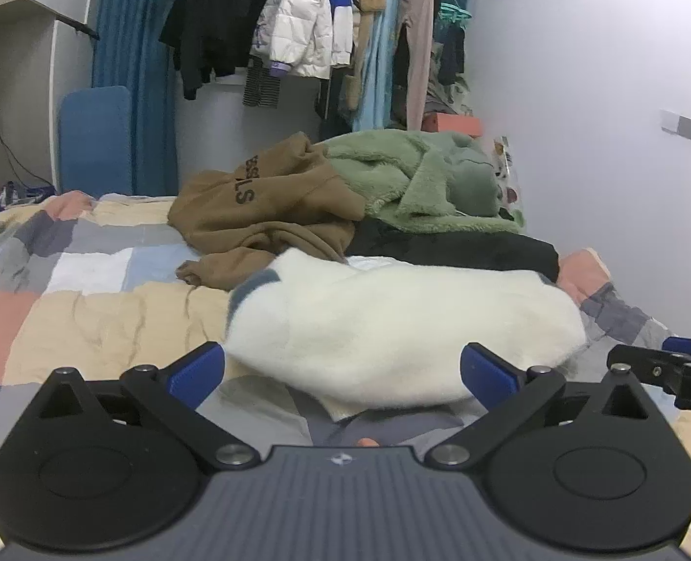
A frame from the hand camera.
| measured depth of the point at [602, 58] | 128 centimetres |
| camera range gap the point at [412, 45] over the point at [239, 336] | 127 centimetres |
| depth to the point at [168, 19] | 147 centimetres |
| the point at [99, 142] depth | 130 centimetres |
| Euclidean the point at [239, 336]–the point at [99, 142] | 153 centimetres |
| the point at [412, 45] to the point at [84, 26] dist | 185 centimetres |
